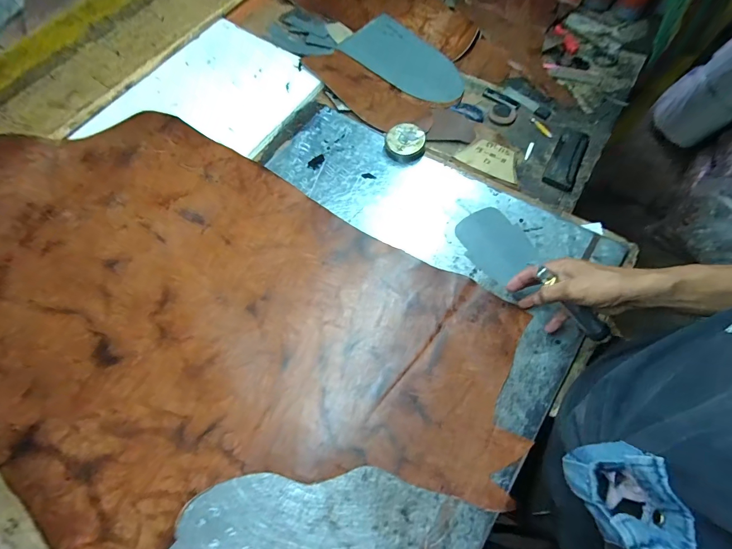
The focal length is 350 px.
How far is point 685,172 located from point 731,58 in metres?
0.464

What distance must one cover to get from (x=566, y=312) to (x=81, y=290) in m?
0.754

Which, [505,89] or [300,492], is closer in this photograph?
[300,492]

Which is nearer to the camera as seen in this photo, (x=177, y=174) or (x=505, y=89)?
(x=177, y=174)

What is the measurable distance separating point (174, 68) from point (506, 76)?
74.2 cm

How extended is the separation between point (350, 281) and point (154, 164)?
17.53 inches

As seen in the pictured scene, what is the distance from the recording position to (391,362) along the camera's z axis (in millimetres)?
517

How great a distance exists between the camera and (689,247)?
1.336 meters

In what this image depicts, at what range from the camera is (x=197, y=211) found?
0.637 meters

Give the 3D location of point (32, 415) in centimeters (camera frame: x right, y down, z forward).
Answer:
(-48.3, 20.4, 50.4)

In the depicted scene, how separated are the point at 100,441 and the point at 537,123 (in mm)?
938

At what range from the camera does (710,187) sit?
4.632 ft

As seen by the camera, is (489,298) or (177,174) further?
(177,174)

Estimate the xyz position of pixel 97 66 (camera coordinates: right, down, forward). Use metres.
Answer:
(-0.554, -0.428, 0.719)

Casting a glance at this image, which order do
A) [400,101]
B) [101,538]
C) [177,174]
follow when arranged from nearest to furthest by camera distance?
[101,538] → [177,174] → [400,101]

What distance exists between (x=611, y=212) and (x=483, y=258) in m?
1.383

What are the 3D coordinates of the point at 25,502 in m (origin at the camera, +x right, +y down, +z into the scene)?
(-0.454, 0.304, 0.465)

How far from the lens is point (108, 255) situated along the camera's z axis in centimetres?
60.1

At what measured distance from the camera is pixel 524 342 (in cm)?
52.2

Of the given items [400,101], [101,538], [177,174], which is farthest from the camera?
[400,101]

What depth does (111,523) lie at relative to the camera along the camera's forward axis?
1.473 ft

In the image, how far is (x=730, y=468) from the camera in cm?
19.6

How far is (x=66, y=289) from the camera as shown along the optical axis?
58.2cm
